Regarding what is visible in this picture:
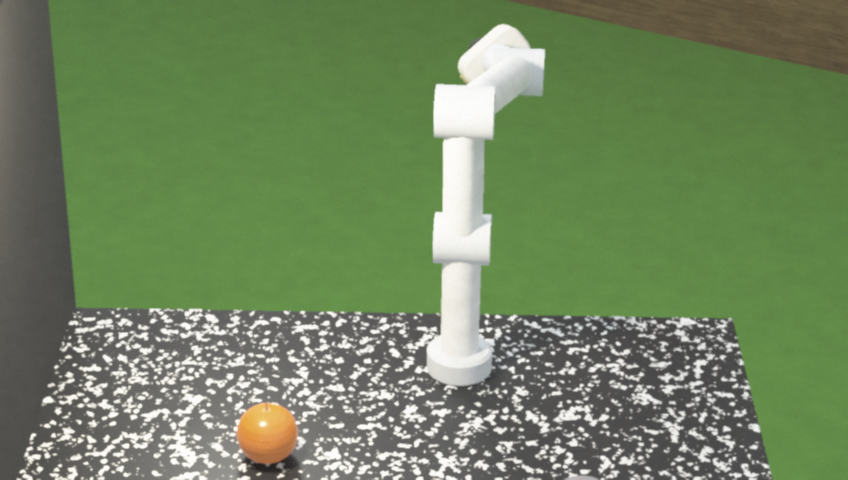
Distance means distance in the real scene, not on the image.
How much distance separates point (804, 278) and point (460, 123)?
7.217ft

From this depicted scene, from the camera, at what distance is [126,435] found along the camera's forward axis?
7.686 ft

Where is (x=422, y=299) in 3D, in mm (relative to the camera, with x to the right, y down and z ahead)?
(-3, 132, 4170)

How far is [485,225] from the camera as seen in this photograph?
2.357 meters

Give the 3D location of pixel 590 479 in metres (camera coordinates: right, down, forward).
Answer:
(0.183, 0.263, 2.071)

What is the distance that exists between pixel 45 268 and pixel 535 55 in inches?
28.09

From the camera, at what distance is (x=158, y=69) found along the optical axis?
523.3cm

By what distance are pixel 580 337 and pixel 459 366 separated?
211mm

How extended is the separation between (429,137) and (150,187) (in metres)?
0.746

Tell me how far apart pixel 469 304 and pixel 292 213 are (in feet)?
7.029

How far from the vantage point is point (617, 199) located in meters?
4.594

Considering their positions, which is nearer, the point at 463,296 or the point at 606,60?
the point at 463,296

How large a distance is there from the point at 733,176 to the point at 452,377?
2411mm

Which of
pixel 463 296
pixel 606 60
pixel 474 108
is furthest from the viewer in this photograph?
pixel 606 60

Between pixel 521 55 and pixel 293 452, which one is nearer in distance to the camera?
pixel 293 452

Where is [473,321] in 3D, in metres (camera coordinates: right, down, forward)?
(0.064, 0.105, 2.423)

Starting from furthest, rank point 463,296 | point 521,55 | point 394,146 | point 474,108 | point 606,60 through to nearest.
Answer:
point 606,60 > point 394,146 > point 521,55 > point 463,296 > point 474,108

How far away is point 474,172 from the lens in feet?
7.541

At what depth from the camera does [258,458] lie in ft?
7.442

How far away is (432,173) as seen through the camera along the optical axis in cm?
470.2

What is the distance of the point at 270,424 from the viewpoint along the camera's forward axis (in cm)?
225.8

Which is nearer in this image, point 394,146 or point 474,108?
point 474,108

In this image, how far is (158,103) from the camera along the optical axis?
198.41 inches
